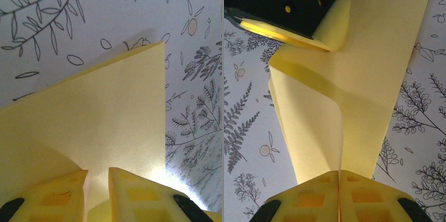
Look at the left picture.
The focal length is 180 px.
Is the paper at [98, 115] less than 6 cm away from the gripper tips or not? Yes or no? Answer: yes
